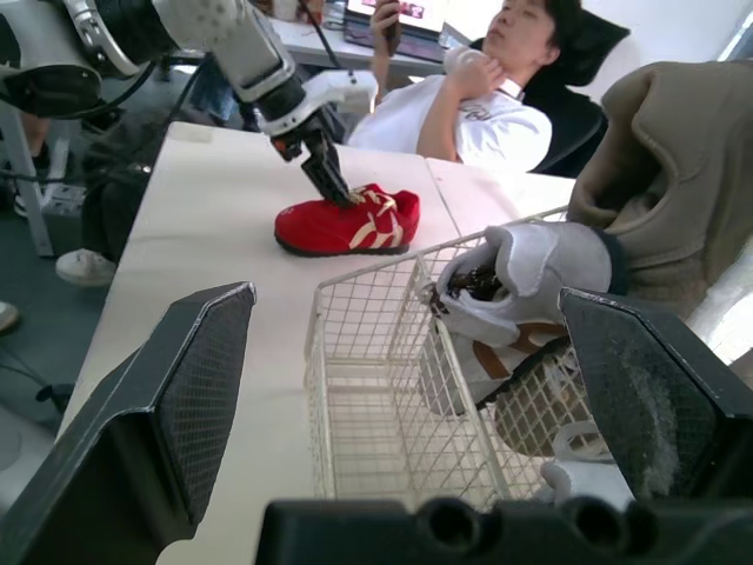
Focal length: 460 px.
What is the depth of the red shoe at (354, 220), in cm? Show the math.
True size: about 15.7 cm
Opposite edges: (275, 222), (417, 219)
Size in the image = sqrt((417 - 275)^2 + (222 - 219)^2) = 142 px
Distance = focal length * true size / size in the image = 460 * 15.7 / 142 = 50.9 cm
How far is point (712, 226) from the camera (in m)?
0.19
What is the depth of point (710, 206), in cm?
18.5
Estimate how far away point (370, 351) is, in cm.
42.7
